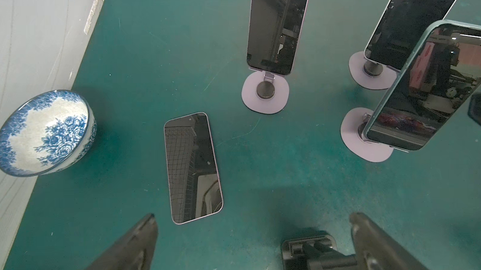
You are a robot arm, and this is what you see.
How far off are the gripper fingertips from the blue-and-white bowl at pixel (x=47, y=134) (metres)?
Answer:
About 0.389 metres straight-line.
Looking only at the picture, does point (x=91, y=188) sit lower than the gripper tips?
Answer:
No.
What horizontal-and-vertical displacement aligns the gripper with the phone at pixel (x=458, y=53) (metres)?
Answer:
Roughly 0.191 metres right and 0.049 metres up.
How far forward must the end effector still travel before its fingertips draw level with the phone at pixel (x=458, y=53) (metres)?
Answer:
Approx. 0.129 metres.
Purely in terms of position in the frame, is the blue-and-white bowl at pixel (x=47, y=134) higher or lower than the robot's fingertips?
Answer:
The blue-and-white bowl at pixel (x=47, y=134) is higher in the frame.
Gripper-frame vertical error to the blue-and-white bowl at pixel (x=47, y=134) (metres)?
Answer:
Go 0.083 metres down.
